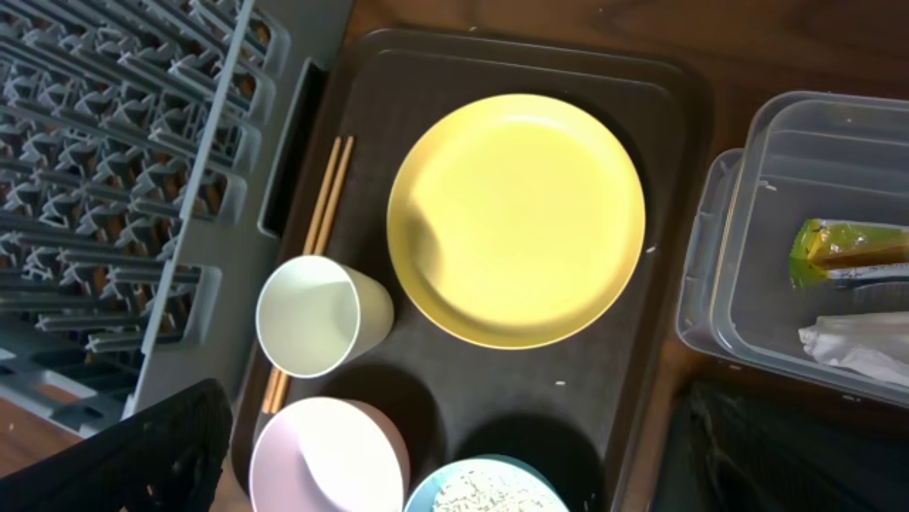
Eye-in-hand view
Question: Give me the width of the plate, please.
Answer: 7.3 inches

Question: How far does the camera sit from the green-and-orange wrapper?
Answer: 10.8 inches

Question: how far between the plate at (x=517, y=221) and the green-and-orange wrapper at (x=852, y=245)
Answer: 8.1 inches

